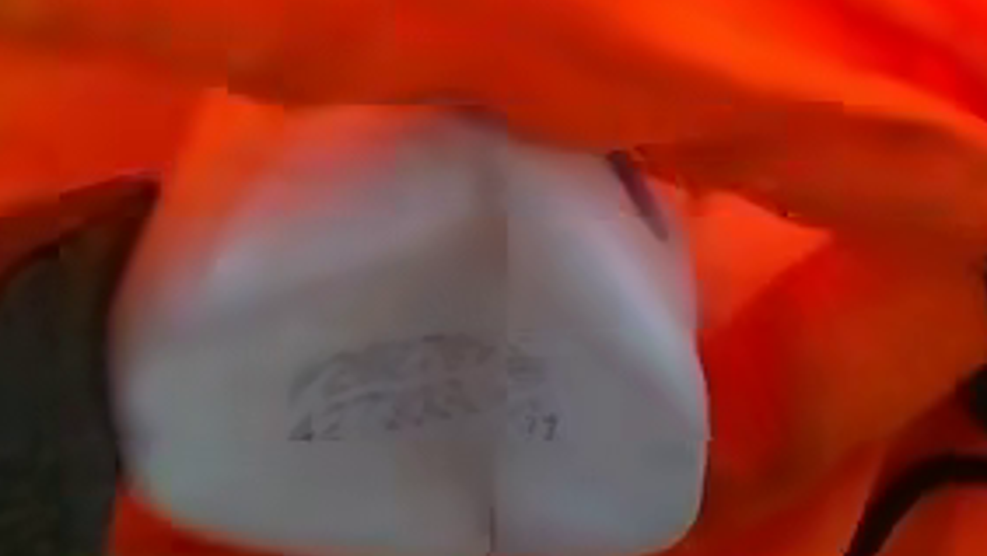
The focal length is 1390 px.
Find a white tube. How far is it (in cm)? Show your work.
Pixel: (407, 372)
Opposite edges: (123, 301), (705, 383)
Span in the image = sqrt((705 - 123)^2 + (383 - 301)^2) = 588 px
Real span: about 3.9 cm
Distance = focal length * real span / span in the image = 1390 * 3.9 / 588 = 9.2 cm
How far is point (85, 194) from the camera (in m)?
0.093
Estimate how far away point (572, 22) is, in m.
0.083
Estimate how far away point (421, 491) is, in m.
0.096
